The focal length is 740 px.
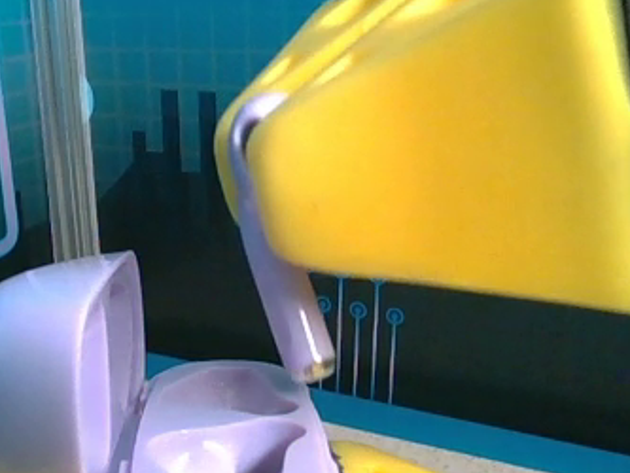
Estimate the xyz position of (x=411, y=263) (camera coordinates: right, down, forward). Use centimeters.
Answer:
(0.9, 0.3, 7.4)

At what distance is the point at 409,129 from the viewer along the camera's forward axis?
6.9cm

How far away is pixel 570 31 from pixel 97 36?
74.3cm

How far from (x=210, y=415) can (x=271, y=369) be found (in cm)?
1.3

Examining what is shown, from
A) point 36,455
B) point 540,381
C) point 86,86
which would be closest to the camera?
point 36,455

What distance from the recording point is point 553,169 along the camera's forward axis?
0.067m

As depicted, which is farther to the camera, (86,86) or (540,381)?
(86,86)

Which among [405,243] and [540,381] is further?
[540,381]

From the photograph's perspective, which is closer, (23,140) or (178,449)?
(178,449)

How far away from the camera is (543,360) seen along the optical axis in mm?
695

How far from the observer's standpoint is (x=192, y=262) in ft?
2.594

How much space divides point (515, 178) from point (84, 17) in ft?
2.458

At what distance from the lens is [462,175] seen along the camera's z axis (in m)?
0.070

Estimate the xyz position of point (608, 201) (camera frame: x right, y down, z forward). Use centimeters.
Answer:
(2.5, -0.3, 6.7)

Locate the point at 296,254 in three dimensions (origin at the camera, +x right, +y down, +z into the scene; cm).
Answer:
(-0.2, 0.2, 7.5)

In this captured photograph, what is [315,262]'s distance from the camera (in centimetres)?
7.5

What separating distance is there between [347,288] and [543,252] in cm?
66.7

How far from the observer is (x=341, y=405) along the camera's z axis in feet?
2.478

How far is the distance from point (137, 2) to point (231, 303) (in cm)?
32.7

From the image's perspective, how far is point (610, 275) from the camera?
0.069 metres

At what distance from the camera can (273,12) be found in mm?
673

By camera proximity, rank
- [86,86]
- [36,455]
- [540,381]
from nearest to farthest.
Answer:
1. [36,455]
2. [540,381]
3. [86,86]

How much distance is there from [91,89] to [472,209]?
2.468 feet
